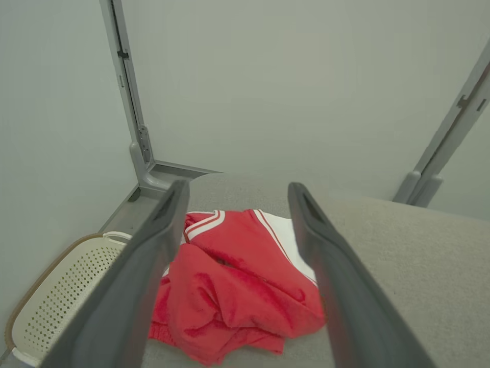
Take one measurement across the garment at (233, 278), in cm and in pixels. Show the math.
Physical size ≈ 17.2 cm
Edges: (229, 211), (238, 347)
Size in pixels = sqrt((238 - 229)^2 + (347 - 211)^2) = 136 px
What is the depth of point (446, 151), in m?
0.732
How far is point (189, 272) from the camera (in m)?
0.253
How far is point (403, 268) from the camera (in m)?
0.373
